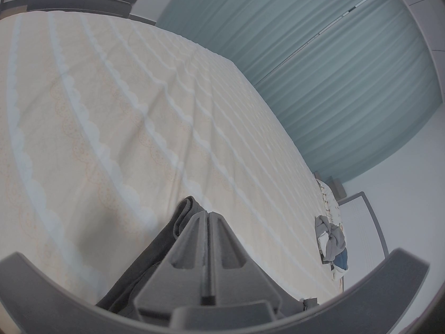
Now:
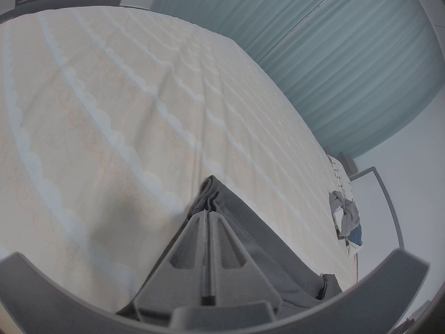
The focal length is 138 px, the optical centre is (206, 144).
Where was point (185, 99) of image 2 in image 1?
[173, 119]
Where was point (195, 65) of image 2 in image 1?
[189, 86]
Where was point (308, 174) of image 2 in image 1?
[293, 198]
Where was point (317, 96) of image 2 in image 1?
[309, 121]
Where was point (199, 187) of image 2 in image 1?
[175, 205]
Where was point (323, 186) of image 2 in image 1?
[309, 210]
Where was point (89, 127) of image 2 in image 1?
[79, 137]
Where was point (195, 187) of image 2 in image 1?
[172, 205]
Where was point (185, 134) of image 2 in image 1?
[168, 154]
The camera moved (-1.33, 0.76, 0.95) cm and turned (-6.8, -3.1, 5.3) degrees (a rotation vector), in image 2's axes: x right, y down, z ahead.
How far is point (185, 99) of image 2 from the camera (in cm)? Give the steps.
Match in image 1: (173, 119)
Lens distortion: small
With the camera's turn undone = (173, 119) rotated by (6.8, 3.1, -5.3) degrees = (177, 105)
Parallax in x = 177 - 185 = -8 px, too small to triangulate
Estimated depth ≈ 20.8 cm
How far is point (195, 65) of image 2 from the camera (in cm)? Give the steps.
Match in image 1: (189, 86)
Lens distortion: too large to triangulate
Estimated depth ≈ 28.8 cm
